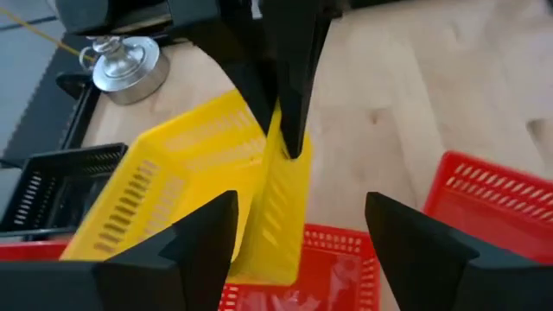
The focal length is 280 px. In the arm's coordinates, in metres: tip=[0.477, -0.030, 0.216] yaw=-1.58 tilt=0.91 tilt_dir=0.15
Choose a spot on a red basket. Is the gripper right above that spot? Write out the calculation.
Red basket: at (337, 285)
Going straight down, the gripper lands at: (331, 281)
Gap right in the image ≈ 0.006 m
Gap up in the image ≈ -0.004 m
Image right, in the arm's axes = (cos(yaw), sin(yaw)) = (cos(-1.58), sin(-1.58)) = (-0.009, -1.000)
Image up, in the arm's axes = (-sin(yaw), cos(yaw)) = (1.000, -0.009)
Move = gap right × image right + gap up × image up = 0.006 × (-0.009, -1.000) + (-0.004) × (1.000, -0.009) = (-0.004, -0.006) m
Target = tip + move = (0.477, -0.030) + (-0.004, -0.006) = (0.473, -0.036) m
Distance to move = √((-0.004)² + (-0.006)²) = 0.007 m
Lined up (within 0.02 m)? 0.007 < 0.02, so yes
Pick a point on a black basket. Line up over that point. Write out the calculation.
Black basket: at (66, 175)
Going straight down, the gripper lands at: (331, 281)
Gap right in the image ≈ -0.371 m
Gap up in the image ≈ 0.150 m
Image right, in the arm's axes = (cos(yaw), sin(yaw)) = (cos(-1.58), sin(-1.58)) = (-0.009, -1.000)
Image up, in the arm's axes = (-sin(yaw), cos(yaw)) = (1.000, -0.009)
Move = gap right × image right + gap up × image up = -0.371 × (-0.009, -1.000) + 0.150 × (1.000, -0.009) = (0.153, 0.370) m
Target = tip + move = (0.477, -0.030) + (0.153, 0.370) = (0.630, 0.340) m
Distance to move = √(0.153² + 0.370²) = 0.400 m
Already lined up (within 0.02 m)? 0.400 ≥ 0.02, so no
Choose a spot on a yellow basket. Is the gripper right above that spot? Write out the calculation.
Yellow basket: at (208, 155)
Going straight down, the gripper lands at: (331, 281)
Gap right in the image ≈ -0.085 m
Gap up in the image ≈ 0.081 m
Image right, in the arm's axes = (cos(yaw), sin(yaw)) = (cos(-1.58), sin(-1.58)) = (-0.009, -1.000)
Image up, in the arm's axes = (-sin(yaw), cos(yaw)) = (1.000, -0.009)
Move = gap right × image right + gap up × image up = -0.085 × (-0.009, -1.000) + 0.081 × (1.000, -0.009) = (0.082, 0.084) m
Target = tip + move = (0.477, -0.030) + (0.082, 0.084) = (0.559, 0.054) m
Distance to move = √(0.082² + 0.084²) = 0.117 m
Lined up (within 0.02 m)? 0.117 ≥ 0.02, so no
